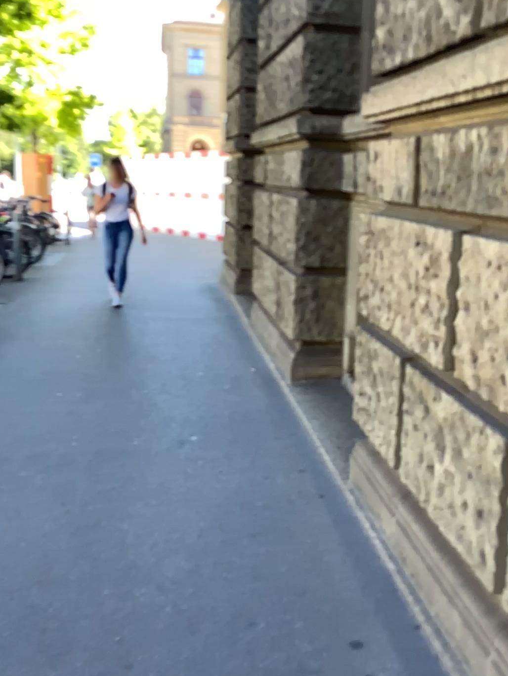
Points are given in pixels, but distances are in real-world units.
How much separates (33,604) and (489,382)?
171cm

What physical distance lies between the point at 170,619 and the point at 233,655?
29cm

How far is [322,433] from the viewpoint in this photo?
4.33 metres

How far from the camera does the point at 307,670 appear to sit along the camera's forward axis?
92.5 inches

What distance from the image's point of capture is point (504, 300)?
200 cm

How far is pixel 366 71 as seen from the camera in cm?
471

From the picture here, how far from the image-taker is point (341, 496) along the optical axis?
11.7 feet

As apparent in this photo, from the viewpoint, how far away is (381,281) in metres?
3.08

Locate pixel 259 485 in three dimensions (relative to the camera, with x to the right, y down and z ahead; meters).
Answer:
(0.03, 0.69, 3.70)

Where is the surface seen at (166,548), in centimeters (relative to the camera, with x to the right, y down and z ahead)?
(-34, 82, 310)

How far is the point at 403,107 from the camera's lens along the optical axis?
2747mm

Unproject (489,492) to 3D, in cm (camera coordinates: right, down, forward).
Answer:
(64, 42, 212)

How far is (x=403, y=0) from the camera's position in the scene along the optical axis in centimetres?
286

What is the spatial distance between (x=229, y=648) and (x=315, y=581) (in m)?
0.49

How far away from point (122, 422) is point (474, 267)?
286cm

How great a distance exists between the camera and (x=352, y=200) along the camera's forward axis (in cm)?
470
